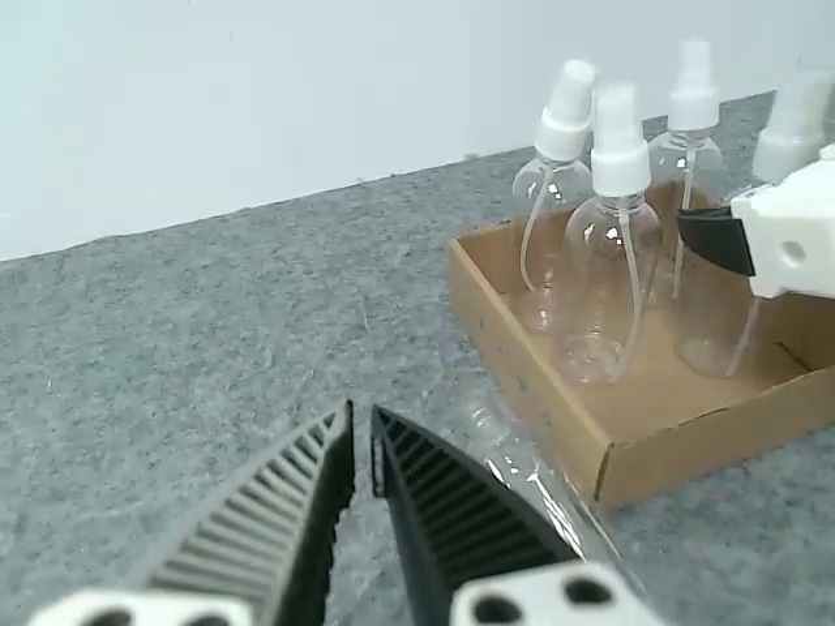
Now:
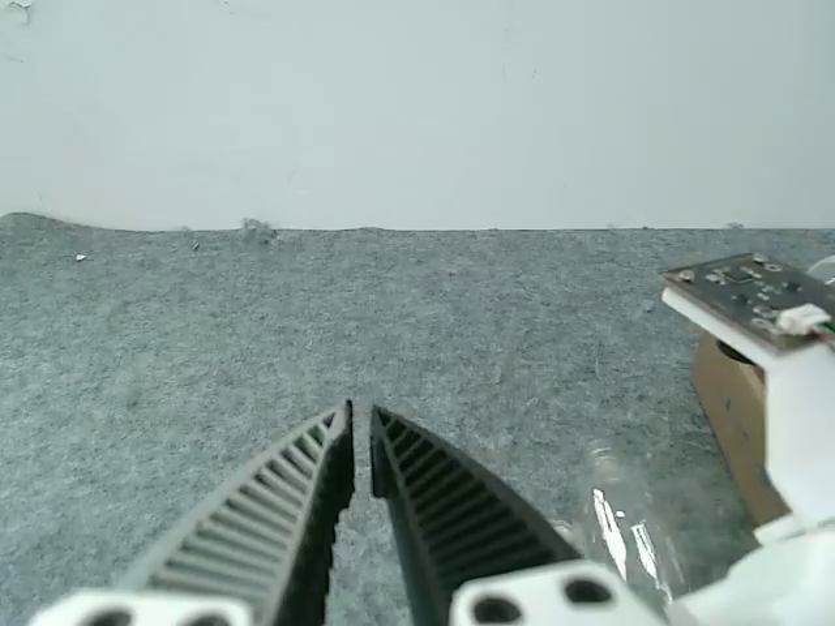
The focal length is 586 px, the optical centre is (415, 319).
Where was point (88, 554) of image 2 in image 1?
out of view
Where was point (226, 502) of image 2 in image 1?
on the gripper
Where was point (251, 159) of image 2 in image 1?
out of view
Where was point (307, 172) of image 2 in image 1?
[5, 191]
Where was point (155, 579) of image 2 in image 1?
on the gripper
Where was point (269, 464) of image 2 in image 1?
on the gripper
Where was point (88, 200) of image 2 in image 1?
out of view
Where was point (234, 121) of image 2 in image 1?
out of view
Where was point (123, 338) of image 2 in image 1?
out of view
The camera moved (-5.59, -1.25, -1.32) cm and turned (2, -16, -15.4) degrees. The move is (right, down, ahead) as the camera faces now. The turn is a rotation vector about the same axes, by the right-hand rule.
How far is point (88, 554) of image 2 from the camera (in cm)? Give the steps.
Match in image 1: out of view, so can't triangulate
Depth ≈ 35.4 cm
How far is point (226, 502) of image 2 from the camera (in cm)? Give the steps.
Match in image 1: it moves with the camera, so can't triangulate
Depth ≈ 9.5 cm
